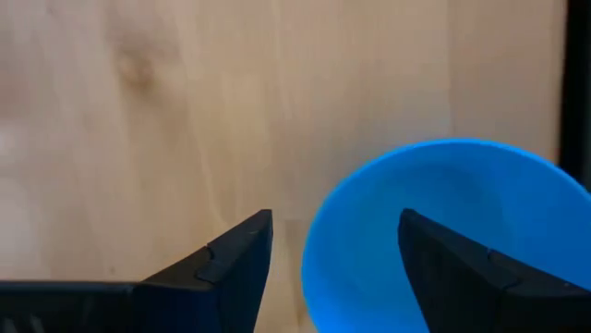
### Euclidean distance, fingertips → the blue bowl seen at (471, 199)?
8.8 cm

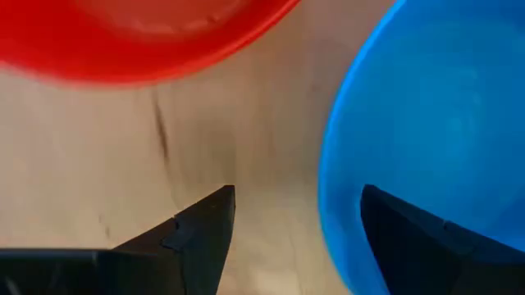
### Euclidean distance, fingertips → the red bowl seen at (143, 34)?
8.7 cm

